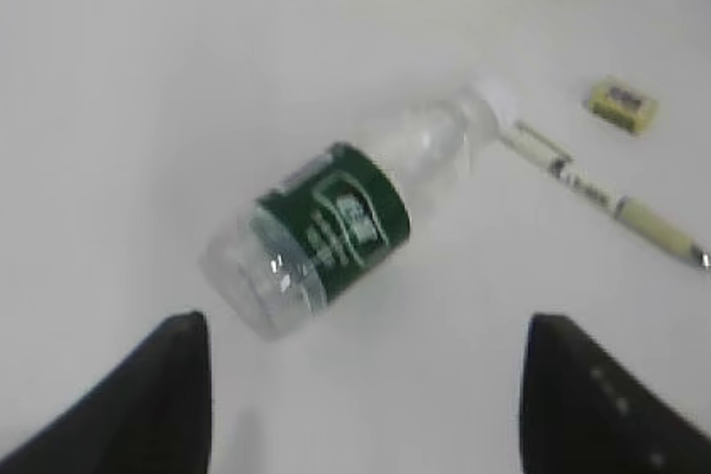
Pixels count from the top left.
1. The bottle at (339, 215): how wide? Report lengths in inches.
2.2 inches
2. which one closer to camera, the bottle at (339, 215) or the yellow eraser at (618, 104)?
The bottle
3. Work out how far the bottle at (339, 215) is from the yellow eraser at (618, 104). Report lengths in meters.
0.192 meters
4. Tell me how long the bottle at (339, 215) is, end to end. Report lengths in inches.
7.0 inches
